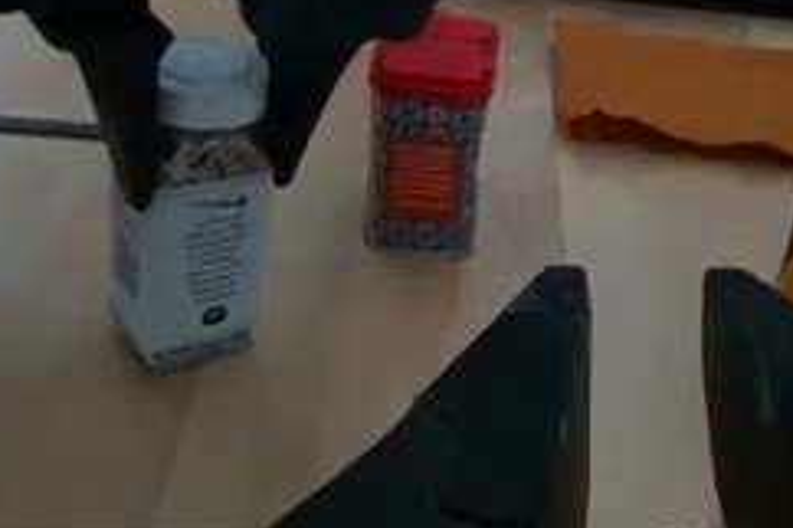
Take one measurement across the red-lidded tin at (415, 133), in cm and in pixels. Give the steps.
Real size ≈ 4.0 cm
Opposite edges: (373, 132), (478, 135)
Apparent size = √((478 − 373)² + (135 − 132)²) = 105 px
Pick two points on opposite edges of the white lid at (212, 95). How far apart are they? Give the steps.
Real size ≈ 2.9 cm
Opposite edges: (212, 37), (212, 129)
Apparent size = 129 − 37 = 92 px
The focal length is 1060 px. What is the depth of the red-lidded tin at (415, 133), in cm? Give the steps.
Distance = focal length × real size / apparent size = 1060 × 4.0 / 105 = 40.4 cm
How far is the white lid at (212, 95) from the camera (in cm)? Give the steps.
Distance = focal length × real size / apparent size = 1060 × 2.9 / 92 = 33.4 cm
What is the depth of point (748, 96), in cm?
56.8
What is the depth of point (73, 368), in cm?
35.2
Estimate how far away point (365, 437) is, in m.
0.34
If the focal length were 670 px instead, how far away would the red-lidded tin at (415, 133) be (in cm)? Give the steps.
Distance = focal length × real size / apparent size = 670 × 4.0 / 105 = 25.5 cm
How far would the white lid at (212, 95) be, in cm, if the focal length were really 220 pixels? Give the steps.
Distance = focal length × real size / apparent size = 220 × 2.9 / 92 = 6.9 cm
